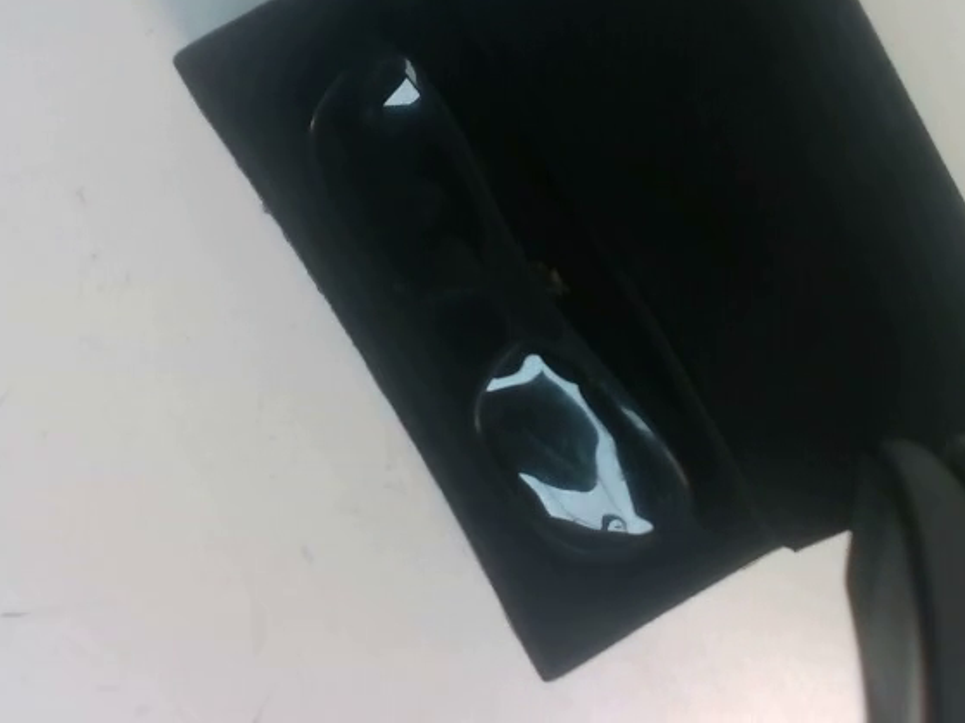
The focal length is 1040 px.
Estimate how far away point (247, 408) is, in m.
0.275
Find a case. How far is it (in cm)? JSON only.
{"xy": [770, 154], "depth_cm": 23.4}
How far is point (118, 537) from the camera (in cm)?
27.6
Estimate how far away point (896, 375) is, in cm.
23.5
